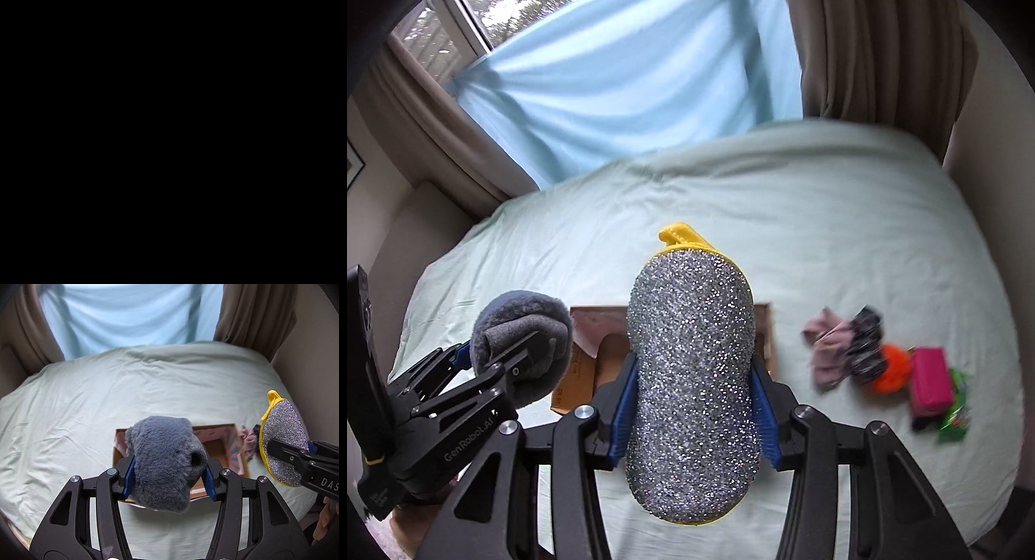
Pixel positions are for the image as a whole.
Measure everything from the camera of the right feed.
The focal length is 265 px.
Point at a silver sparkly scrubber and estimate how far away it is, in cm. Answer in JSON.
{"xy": [691, 379], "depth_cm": 9.4}
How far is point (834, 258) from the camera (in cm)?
39.3
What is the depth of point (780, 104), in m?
0.694
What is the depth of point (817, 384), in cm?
31.6
